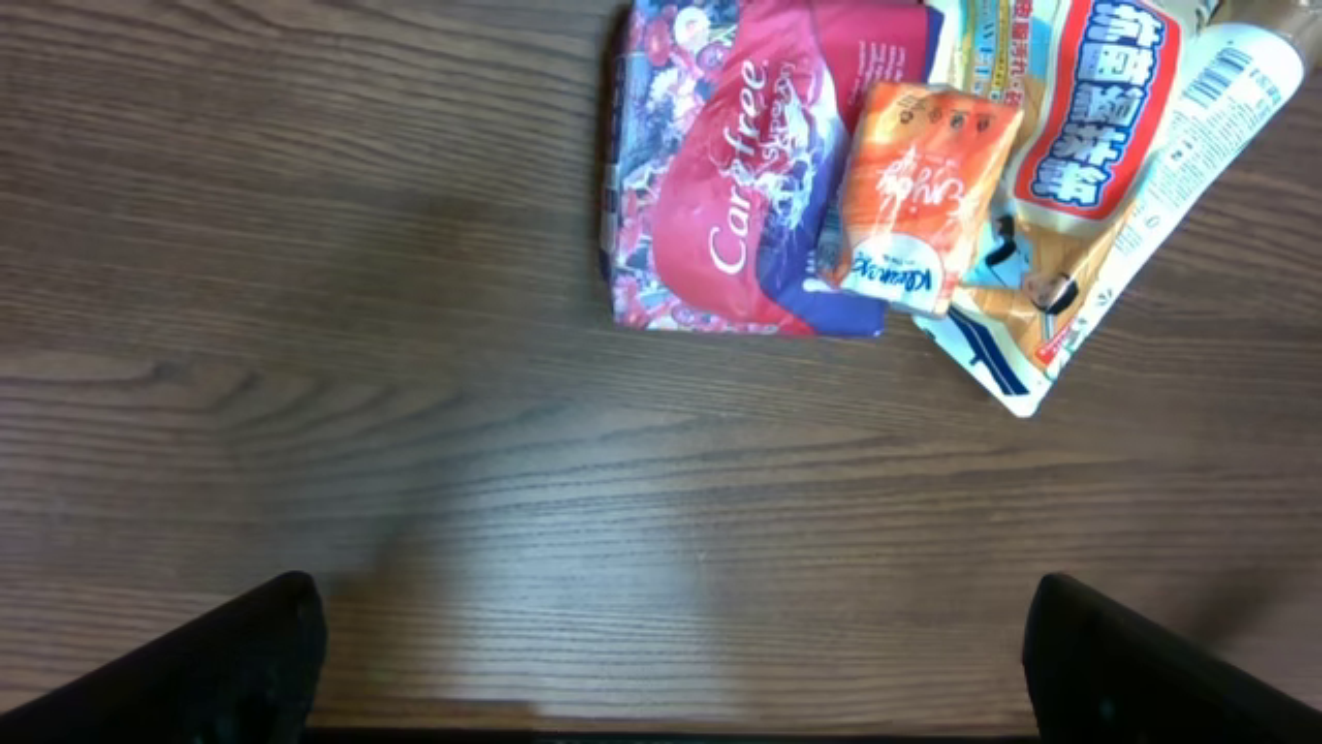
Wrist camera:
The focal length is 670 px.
Query: The small orange packet seen at 934,137 — how long is it?
Result: ~7.3 cm
Query: What width must the gripper clear to close on the small orange packet seen at 934,137?
Result: ~5.0 cm
Query: What is the distance between the camera and the small orange packet seen at 934,137?
Result: ~22.9 cm
